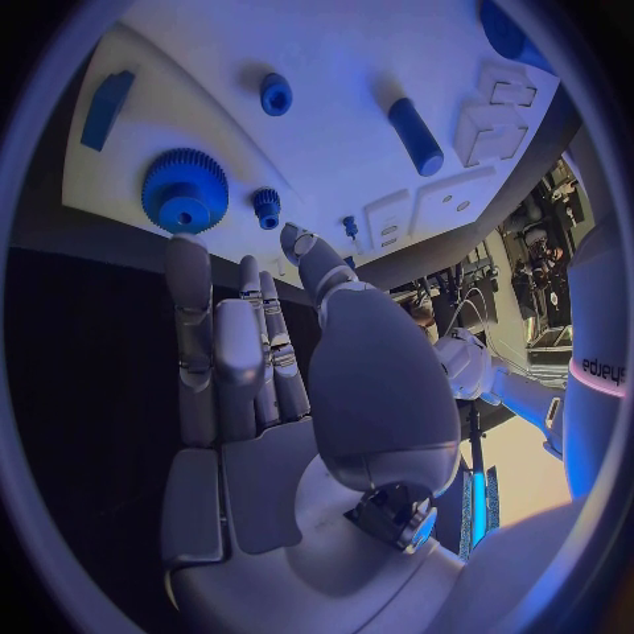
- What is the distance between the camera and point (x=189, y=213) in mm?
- Looks like 90 millimeters.
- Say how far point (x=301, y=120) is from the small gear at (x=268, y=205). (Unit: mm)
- It comes to 60 millimeters.
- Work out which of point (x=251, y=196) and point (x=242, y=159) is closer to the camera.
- Point (x=242, y=159), it seems.
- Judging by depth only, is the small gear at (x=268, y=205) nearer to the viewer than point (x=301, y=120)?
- No.
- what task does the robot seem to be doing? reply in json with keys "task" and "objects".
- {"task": "reaching toward blue parts on a white board, possibly to pick up or assemble them", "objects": ["blue gears", "blue cylinder", "white board"]}
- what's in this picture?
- a grey robotic hand reaches toward a white board holding blue gears, pegs and other parts, with another robot arm and some equipment in the background.
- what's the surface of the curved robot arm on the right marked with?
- it has dark lettering that looks like the word "sharpa", plus a glowing pinkish band.
